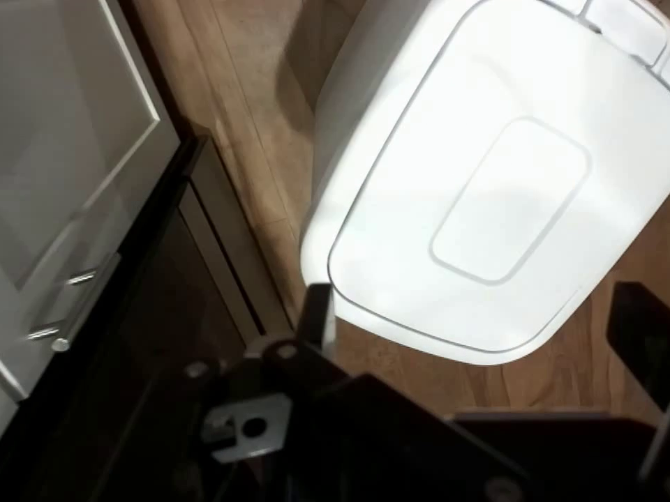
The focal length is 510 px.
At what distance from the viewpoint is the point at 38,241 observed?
43.9cm

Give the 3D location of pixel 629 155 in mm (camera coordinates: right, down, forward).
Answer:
(273, -89, 454)

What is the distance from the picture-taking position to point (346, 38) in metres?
0.940

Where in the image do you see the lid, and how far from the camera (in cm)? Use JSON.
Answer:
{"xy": [509, 202], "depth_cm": 46.8}

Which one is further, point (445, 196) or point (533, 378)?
point (533, 378)

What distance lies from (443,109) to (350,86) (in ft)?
0.791

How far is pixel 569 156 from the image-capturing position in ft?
1.471

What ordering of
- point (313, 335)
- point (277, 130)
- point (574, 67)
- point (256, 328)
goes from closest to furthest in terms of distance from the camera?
1. point (313, 335)
2. point (574, 67)
3. point (256, 328)
4. point (277, 130)

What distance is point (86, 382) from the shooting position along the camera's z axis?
1.350 ft

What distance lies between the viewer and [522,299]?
52.4 cm

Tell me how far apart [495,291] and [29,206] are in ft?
1.403

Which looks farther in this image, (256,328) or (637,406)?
(637,406)

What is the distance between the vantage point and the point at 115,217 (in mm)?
582

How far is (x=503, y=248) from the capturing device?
0.493 metres

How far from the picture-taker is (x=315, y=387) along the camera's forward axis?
10.1 cm

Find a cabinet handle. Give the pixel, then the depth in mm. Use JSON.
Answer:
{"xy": [87, 303], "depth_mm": 426}

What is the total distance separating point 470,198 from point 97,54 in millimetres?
508

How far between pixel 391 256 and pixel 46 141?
0.337m

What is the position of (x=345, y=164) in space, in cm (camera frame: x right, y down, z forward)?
(1.0, -7.8, 46.0)
